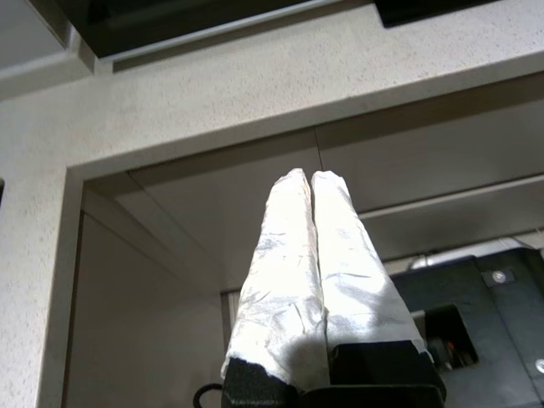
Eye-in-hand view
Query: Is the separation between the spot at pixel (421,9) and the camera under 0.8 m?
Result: Yes.
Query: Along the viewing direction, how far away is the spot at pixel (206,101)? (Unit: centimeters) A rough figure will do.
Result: It's roughly 58 cm from the lens.
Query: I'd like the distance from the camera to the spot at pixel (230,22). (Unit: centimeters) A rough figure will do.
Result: About 57 cm.
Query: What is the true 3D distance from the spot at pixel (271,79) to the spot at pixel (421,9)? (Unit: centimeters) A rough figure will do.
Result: 23 cm
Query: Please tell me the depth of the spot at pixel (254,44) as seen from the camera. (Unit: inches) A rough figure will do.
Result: Roughly 24 in.
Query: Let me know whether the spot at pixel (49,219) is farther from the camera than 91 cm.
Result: No.
